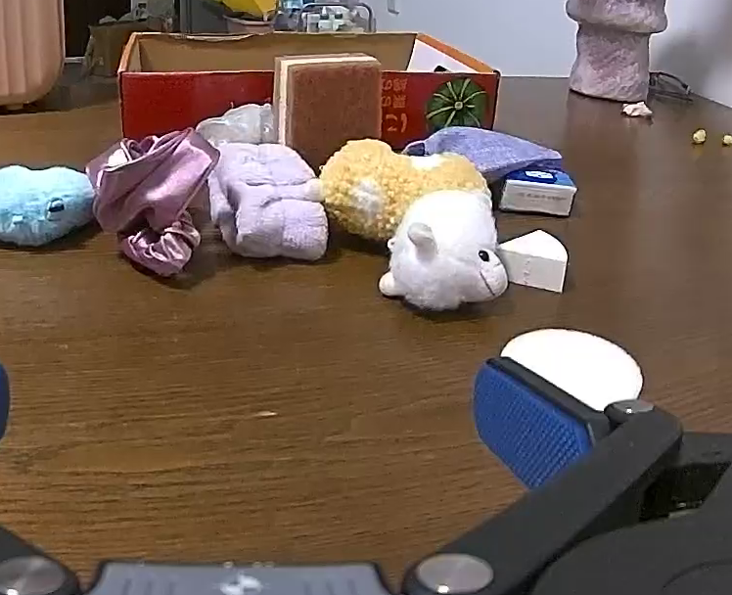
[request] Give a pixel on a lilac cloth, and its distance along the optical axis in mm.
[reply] column 268, row 201, 416 millimeters
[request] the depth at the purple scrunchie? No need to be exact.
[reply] 376 millimeters
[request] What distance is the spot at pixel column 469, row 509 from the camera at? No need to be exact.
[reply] 263 millimeters
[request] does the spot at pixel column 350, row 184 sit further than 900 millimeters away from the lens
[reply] no
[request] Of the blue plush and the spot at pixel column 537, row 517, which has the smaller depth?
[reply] the spot at pixel column 537, row 517
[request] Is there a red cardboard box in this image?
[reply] yes
